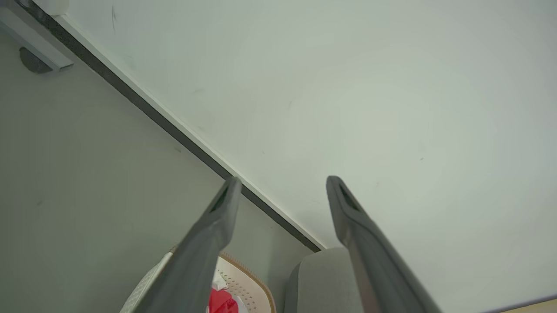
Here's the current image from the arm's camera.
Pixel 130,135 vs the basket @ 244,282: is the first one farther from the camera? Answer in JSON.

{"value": true}

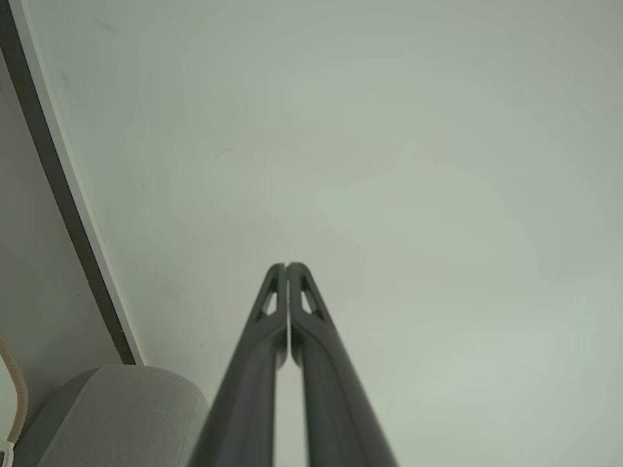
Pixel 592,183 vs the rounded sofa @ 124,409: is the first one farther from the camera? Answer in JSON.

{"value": true}

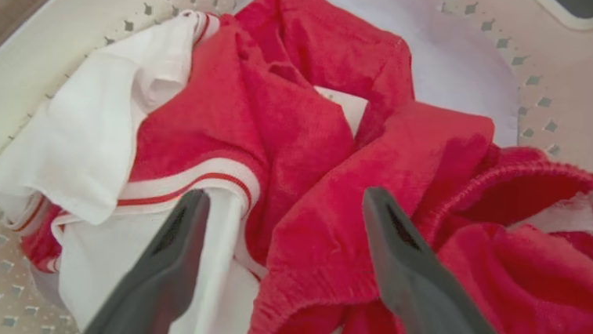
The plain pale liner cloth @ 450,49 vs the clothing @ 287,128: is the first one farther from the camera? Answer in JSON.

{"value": true}

